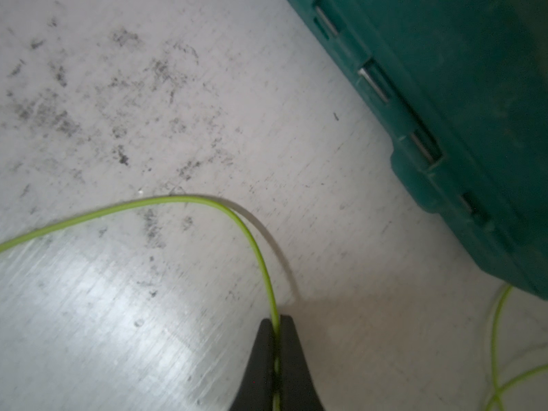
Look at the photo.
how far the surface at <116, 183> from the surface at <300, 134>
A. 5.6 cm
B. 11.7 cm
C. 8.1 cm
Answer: C
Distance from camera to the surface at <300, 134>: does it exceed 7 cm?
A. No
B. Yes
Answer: B
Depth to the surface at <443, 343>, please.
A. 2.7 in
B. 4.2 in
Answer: B
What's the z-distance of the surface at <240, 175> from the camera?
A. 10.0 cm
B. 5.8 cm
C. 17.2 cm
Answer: A
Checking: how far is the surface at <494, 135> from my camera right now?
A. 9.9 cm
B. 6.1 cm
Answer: B
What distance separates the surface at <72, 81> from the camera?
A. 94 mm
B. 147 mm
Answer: A
